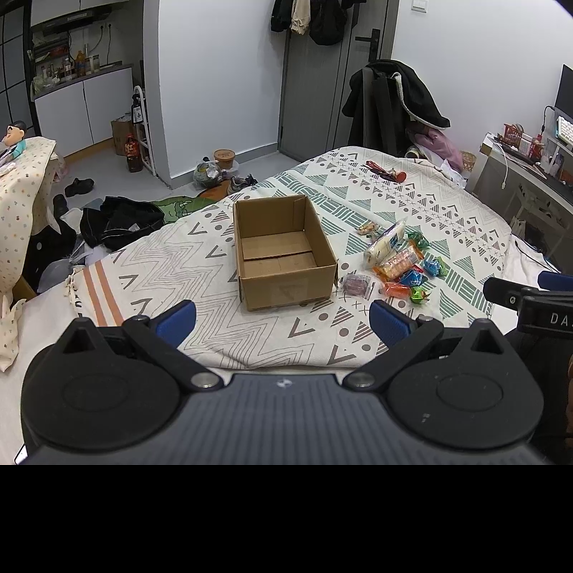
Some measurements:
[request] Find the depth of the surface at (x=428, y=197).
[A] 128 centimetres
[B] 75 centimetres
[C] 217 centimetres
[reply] B
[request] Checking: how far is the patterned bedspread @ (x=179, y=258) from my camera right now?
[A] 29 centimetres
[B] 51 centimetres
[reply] B
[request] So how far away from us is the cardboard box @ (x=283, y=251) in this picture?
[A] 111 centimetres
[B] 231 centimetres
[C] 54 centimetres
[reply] C
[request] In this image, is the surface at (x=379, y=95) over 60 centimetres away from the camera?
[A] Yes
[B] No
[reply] A
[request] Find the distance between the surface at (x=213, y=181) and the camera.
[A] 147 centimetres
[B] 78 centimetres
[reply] A
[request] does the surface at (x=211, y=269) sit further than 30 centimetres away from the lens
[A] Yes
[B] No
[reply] A
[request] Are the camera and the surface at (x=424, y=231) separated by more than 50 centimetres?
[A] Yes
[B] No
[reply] A
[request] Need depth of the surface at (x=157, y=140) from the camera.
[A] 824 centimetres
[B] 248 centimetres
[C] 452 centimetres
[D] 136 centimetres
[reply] D
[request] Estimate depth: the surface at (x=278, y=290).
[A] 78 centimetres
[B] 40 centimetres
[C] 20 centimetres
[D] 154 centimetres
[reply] B
